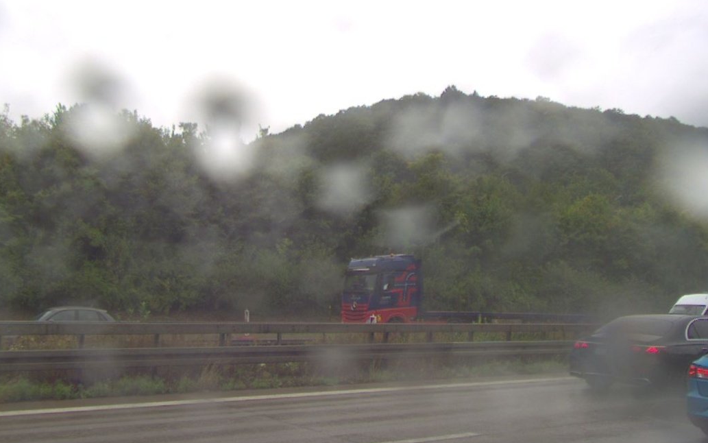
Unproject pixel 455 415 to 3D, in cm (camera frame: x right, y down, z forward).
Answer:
(128, 239, 878)

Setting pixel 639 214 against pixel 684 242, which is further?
pixel 684 242

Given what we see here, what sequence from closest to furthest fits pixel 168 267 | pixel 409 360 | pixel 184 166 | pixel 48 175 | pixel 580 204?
pixel 409 360 → pixel 48 175 → pixel 168 267 → pixel 184 166 → pixel 580 204

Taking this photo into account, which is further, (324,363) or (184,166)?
(184,166)

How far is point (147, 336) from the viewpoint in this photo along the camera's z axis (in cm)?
1199

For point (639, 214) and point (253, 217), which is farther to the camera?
point (639, 214)

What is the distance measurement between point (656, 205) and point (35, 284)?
6161 cm

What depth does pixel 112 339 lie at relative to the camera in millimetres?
11345

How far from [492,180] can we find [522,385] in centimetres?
5358

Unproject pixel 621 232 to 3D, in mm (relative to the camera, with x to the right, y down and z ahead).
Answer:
(24061, 1255, 66985)

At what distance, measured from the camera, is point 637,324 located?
24.0 ft

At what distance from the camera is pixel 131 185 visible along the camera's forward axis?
38.9 m

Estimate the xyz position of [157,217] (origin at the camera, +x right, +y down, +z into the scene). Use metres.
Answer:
(-11.81, -0.32, 39.54)

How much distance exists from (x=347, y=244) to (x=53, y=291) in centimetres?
2191

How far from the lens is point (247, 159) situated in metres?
44.8

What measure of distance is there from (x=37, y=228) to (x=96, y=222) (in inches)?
182

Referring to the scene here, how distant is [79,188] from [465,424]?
107 ft

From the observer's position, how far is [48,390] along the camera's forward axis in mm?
9393

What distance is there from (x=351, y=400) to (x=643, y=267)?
2737 inches

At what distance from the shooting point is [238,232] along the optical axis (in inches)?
1807

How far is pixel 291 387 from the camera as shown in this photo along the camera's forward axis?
10.9 metres

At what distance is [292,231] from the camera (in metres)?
47.4

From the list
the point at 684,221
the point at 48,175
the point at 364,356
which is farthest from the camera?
the point at 684,221
